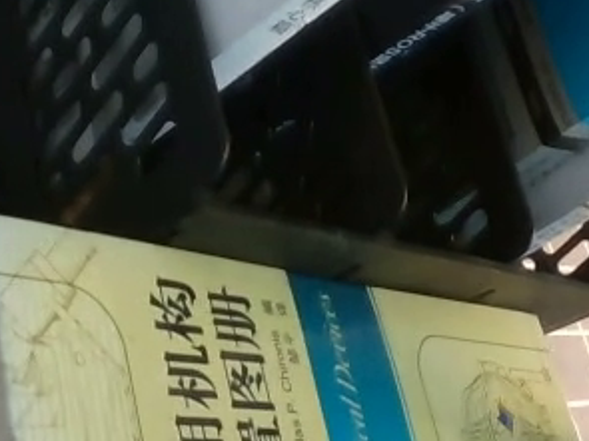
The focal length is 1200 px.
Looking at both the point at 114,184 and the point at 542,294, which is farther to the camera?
the point at 542,294

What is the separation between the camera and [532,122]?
1.560ft

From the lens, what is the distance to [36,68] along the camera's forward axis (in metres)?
0.391

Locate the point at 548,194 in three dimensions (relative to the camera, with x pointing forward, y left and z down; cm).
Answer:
(48.0, -9.9, -1.0)

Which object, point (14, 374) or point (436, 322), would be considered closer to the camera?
point (14, 374)

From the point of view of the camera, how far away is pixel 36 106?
38.8cm

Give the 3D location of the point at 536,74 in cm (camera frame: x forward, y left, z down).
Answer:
(47.5, -9.3, -5.6)

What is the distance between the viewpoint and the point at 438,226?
491 mm

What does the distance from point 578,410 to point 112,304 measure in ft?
1.280

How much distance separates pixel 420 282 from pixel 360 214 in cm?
4.1

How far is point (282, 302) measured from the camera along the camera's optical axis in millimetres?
371

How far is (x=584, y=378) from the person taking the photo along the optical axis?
66.5cm

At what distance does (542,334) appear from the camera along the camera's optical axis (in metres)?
0.496

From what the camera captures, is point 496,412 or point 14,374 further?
point 496,412

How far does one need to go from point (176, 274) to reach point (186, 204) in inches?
0.84

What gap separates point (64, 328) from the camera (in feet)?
0.978

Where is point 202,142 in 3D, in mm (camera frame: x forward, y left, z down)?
(331, 25, -21)

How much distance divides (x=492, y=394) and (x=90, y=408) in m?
0.194

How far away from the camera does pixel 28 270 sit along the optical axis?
0.978 feet

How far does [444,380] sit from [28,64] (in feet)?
0.583

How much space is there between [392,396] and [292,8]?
0.136 m
